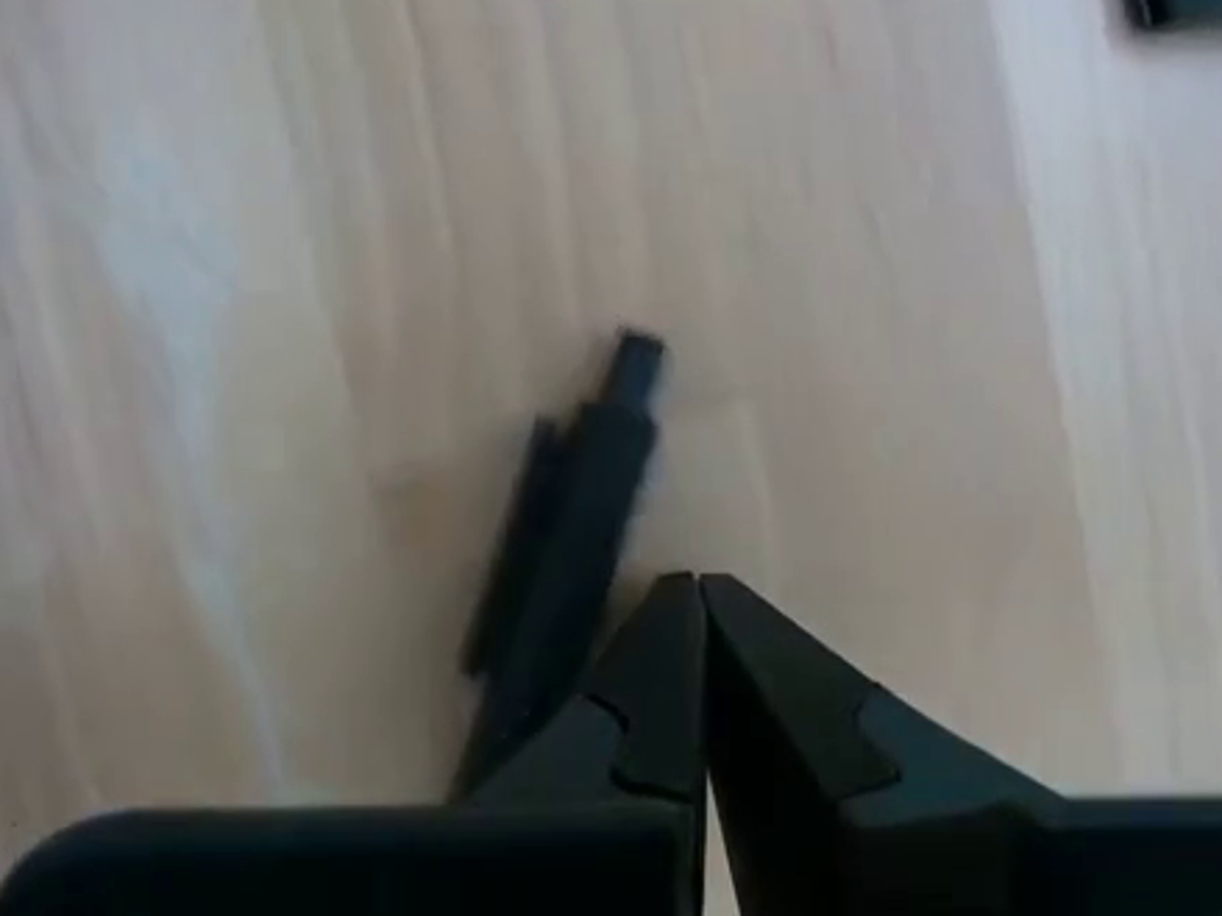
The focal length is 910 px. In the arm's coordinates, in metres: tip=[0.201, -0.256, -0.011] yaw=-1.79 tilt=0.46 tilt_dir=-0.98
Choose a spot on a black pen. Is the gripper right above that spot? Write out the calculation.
Black pen: pixel (552, 538)
Going straight down, the gripper lands at: (686, 603)
Error right in the picture ≈ -0.021 m
Error up in the picture ≈ 0.010 m
Picture right, in the arm's axes = (cos(yaw), sin(yaw)) = (cos(-1.79), sin(-1.79)) = (-0.217, -0.976)
Picture up, in the arm's axes = (-sin(yaw), cos(yaw)) = (0.976, -0.217)
Move = error right × picture right + error up × picture up = -0.021 × (-0.217, -0.976) + 0.010 × (0.976, -0.217) = (0.014, 0.018) m
Goal = tip + move = (0.201, -0.256) + (0.014, 0.018) = (0.215, -0.238) m
Distance to move = √(0.014² + 0.018²) = 0.023 m
Lined up (within 0.02 m)? 0.023 ≥ 0.02, so no
